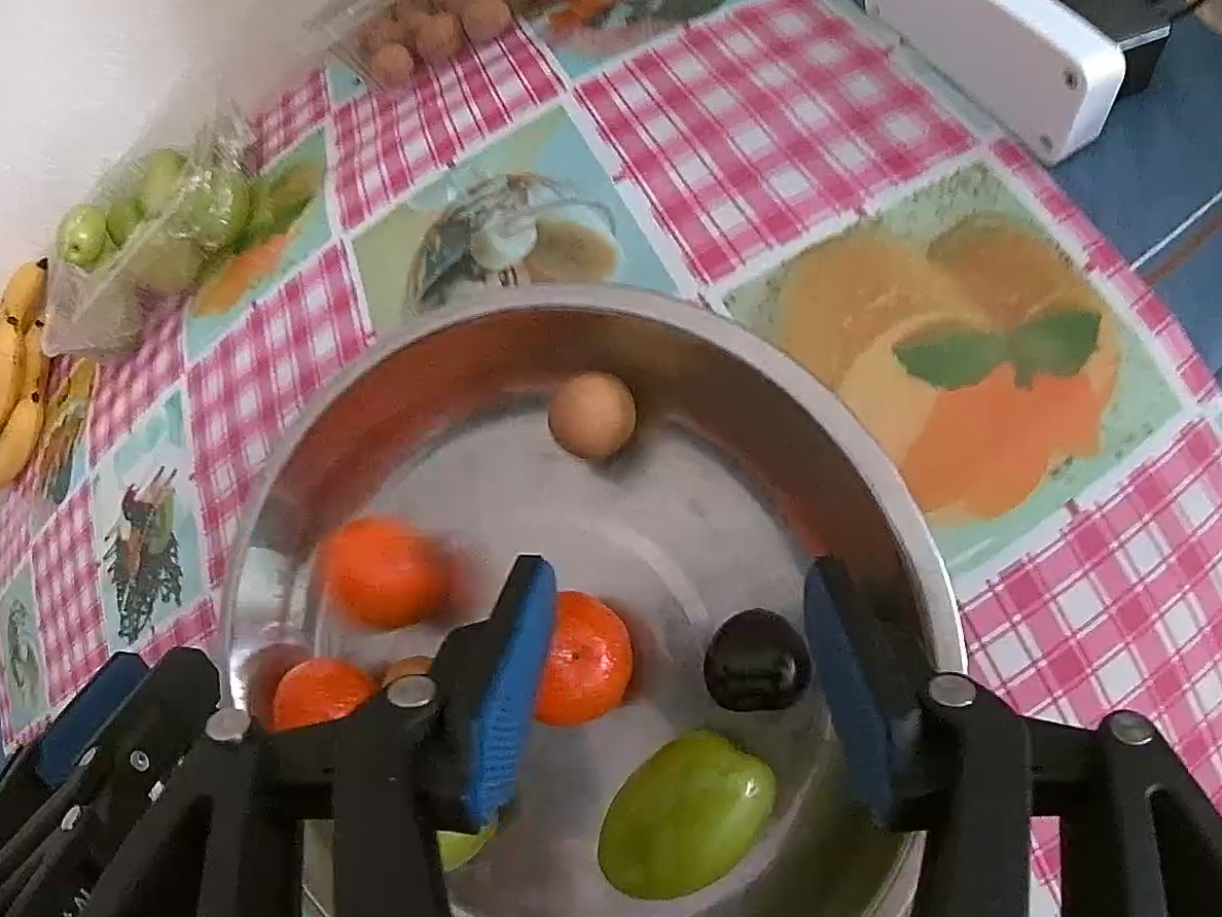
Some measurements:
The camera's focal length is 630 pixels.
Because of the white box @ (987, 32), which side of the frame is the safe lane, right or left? left
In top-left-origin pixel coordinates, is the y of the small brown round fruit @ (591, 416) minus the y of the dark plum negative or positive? negative
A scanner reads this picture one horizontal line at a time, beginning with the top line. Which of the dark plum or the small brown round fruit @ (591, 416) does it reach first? the small brown round fruit
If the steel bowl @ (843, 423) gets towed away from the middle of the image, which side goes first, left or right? right
